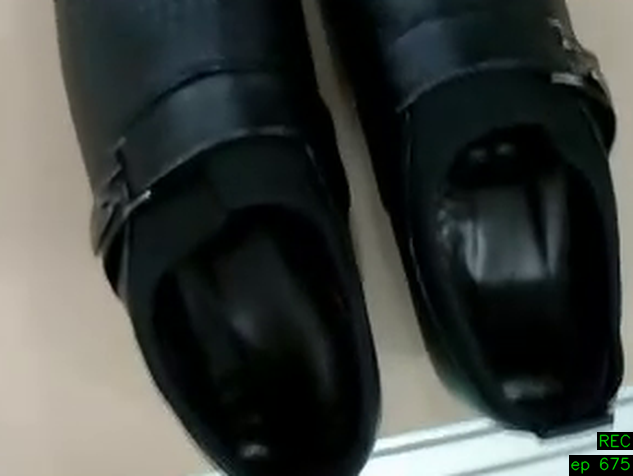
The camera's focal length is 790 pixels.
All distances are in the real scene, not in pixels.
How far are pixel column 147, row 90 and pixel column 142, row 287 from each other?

roughly 5.8cm

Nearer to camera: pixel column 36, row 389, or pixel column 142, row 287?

Closer: pixel column 142, row 287

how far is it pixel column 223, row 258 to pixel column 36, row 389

Around 14.4cm.

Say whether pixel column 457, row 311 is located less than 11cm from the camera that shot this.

No

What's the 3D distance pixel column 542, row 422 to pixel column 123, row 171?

Looks like 14.8cm.

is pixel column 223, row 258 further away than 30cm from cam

No

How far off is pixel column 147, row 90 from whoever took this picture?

Approximately 22.9cm.

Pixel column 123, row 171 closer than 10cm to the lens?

No

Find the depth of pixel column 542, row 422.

Maybe 23.2cm.

